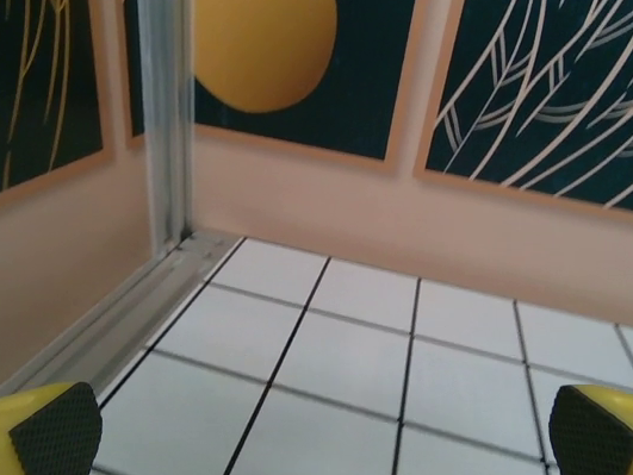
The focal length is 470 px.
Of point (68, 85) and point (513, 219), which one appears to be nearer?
point (68, 85)

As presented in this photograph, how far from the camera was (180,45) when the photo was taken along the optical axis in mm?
467

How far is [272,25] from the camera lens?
453mm

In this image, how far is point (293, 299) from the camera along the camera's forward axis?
1.481 ft

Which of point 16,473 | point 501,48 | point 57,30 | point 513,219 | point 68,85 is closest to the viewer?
point 16,473

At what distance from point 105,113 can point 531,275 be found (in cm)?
45.1

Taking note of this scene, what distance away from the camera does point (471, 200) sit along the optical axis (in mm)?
476

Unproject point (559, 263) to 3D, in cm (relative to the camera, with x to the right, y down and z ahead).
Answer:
(24.9, 2.7, 48.0)

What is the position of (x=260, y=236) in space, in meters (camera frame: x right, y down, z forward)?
(-0.066, -0.001, 0.559)

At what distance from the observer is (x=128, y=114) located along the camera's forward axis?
1.509 ft

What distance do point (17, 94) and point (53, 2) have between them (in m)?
0.075

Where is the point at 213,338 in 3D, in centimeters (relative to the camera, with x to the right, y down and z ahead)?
(-8.5, 8.4, 39.1)

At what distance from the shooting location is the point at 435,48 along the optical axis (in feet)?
1.387

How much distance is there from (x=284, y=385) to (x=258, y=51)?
0.319 metres

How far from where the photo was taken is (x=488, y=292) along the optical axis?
1.679 feet

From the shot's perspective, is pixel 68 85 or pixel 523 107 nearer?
pixel 68 85

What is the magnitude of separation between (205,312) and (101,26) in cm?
26.1

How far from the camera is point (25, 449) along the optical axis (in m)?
0.073

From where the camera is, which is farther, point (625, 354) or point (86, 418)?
point (625, 354)

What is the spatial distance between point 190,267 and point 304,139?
17.8 cm

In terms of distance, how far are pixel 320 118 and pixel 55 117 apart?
23.9cm

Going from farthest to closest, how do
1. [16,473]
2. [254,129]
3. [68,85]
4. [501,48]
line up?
[254,129] → [501,48] → [68,85] → [16,473]

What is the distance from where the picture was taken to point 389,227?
0.512m
